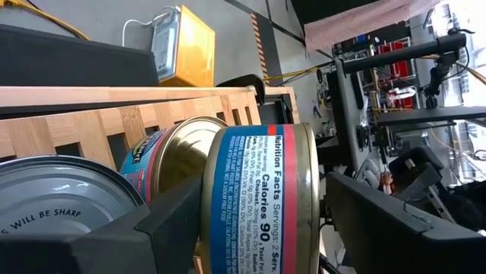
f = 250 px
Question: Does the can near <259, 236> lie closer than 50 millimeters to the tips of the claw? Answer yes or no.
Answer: yes

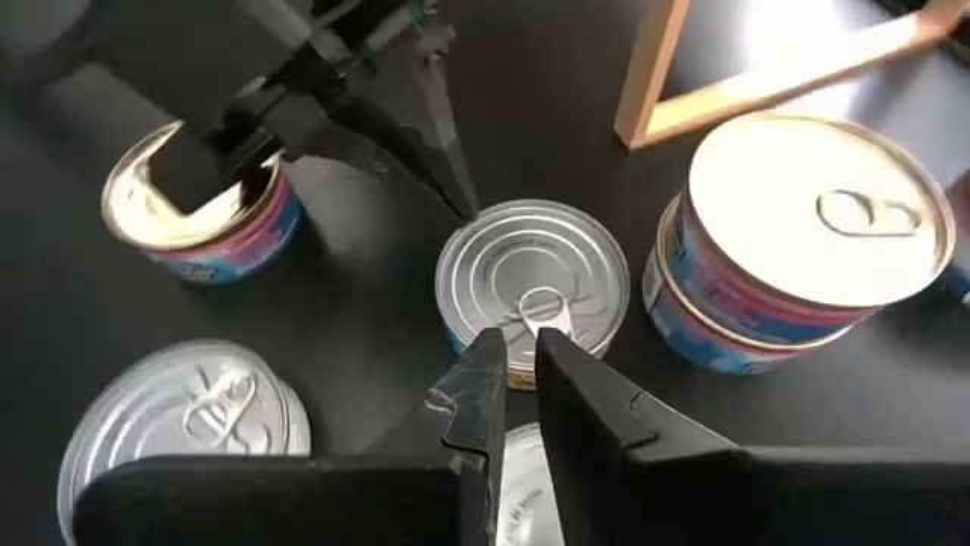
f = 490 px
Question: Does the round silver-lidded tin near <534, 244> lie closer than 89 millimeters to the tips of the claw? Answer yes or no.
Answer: no

